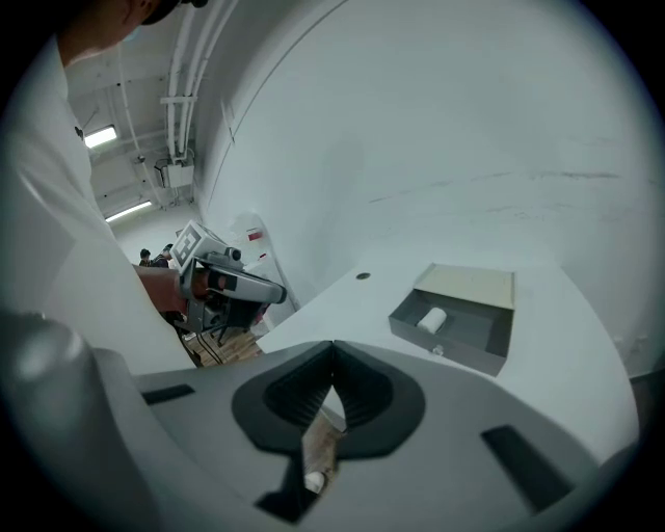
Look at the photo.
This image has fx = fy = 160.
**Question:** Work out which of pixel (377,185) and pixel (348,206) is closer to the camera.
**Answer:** It looks like pixel (377,185) is nearer.

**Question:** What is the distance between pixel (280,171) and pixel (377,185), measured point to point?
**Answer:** It's about 61.4 centimeters.

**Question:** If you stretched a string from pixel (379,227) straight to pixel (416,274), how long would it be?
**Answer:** Around 23.2 centimeters.

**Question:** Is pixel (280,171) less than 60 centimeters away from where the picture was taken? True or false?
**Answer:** false

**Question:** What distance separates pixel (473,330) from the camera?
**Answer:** Somewhere near 23.0 centimeters.

